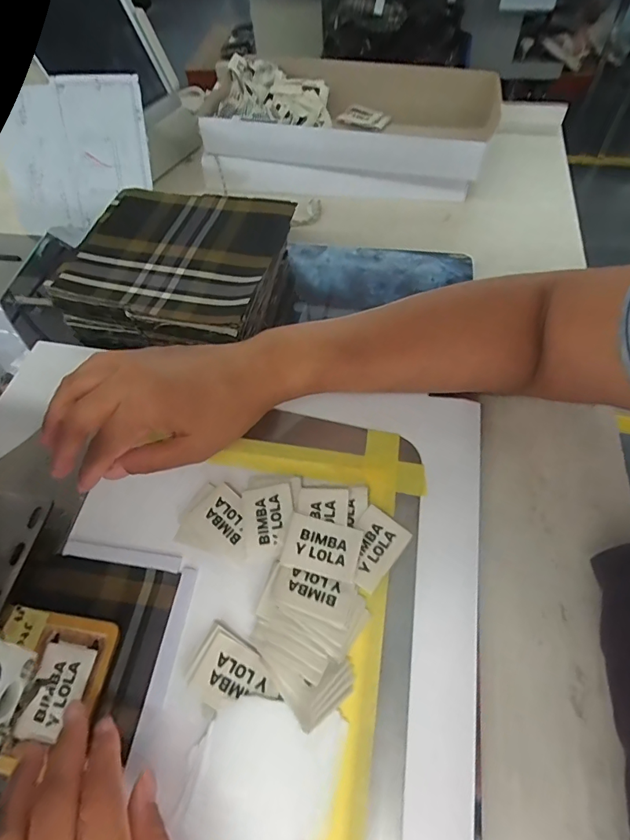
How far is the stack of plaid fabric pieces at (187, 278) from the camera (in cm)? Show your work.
Endpoints: (46, 284), (275, 284)
Actual size ~ 20.4 cm
Apparent size = 275 - 46 = 229 px
Focal length ~ 450 px
Depth = focal length * actual size / apparent size = 450 * 20.4 / 229 = 40.1 cm
